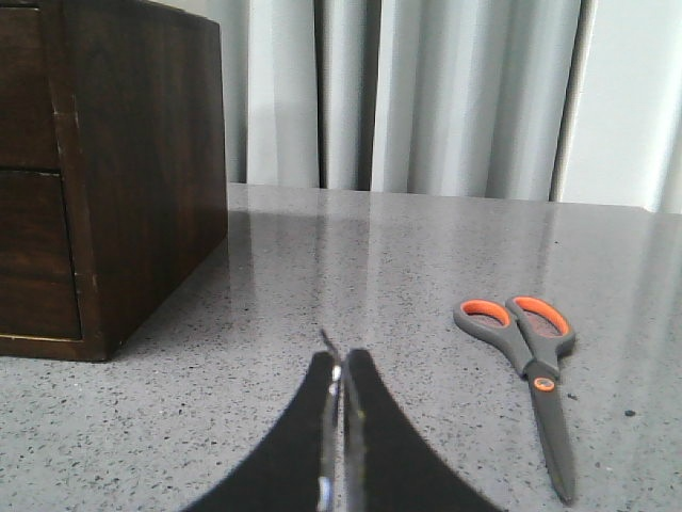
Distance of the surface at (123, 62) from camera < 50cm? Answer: yes
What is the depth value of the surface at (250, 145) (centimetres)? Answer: 76cm
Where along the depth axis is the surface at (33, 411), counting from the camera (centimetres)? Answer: 27cm
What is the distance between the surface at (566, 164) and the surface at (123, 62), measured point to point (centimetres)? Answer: 60cm
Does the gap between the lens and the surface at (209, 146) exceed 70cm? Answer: no
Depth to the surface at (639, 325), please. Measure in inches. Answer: 15in
